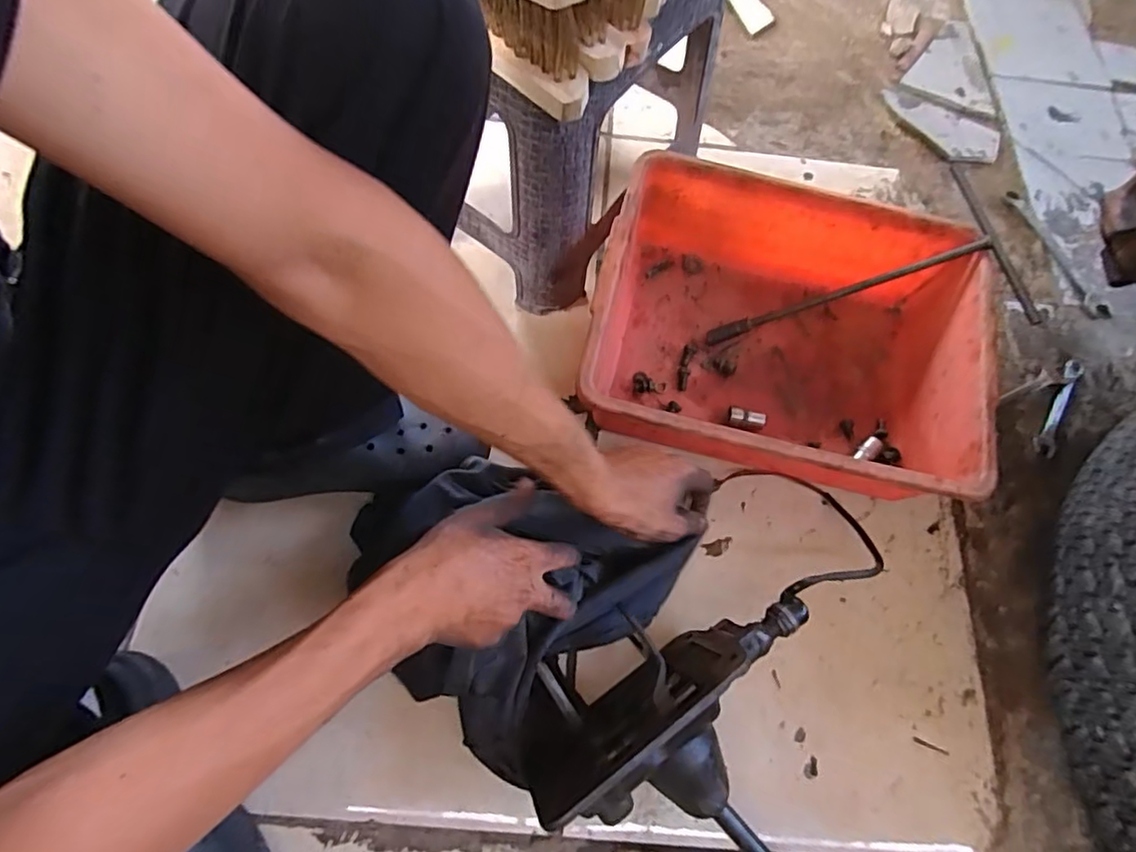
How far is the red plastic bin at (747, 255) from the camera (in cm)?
63.7
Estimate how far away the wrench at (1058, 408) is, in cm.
68.4
